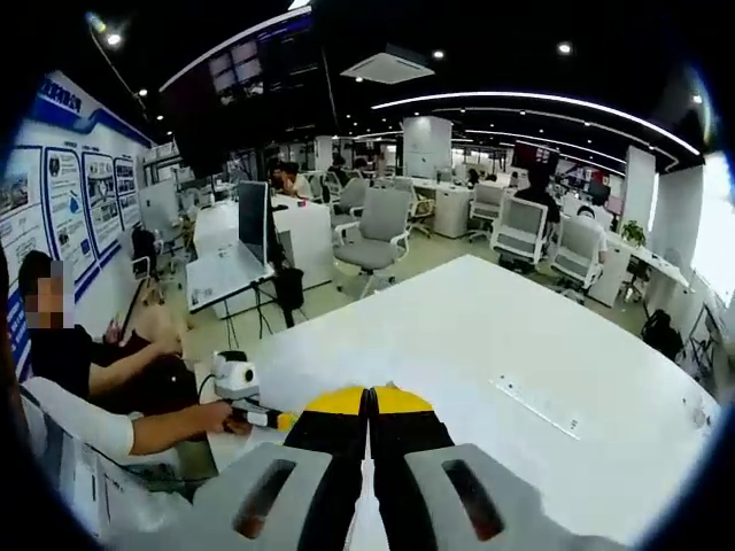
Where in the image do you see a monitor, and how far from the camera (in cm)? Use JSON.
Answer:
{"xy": [253, 224], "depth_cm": 64.0}

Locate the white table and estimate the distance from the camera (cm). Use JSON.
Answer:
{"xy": [482, 344], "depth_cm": 56.7}

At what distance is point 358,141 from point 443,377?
5.141 m

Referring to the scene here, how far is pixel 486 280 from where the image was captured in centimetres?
86.8

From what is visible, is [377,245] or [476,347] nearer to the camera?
[476,347]

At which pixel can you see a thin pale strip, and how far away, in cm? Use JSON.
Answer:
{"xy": [535, 409], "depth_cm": 36.9}

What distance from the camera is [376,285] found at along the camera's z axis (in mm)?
2349

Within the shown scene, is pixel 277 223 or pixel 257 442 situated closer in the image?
pixel 257 442

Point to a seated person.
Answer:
(80, 367)

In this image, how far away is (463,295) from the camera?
78.0 centimetres

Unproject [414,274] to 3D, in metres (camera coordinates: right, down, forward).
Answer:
(0.502, -0.039, 2.598)

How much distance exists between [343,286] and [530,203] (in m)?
1.886

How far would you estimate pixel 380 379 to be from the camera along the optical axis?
49.0 centimetres

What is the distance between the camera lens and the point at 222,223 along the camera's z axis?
1.820 m

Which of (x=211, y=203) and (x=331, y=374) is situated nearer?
(x=331, y=374)

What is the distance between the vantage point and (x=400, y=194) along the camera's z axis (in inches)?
78.79

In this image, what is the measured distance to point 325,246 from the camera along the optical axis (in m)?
2.194

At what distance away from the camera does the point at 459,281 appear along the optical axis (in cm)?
86.3

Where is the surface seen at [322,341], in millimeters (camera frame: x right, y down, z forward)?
(-117, 162, 597)

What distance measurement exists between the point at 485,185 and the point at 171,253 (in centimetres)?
482.8

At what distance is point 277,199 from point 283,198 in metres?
0.084
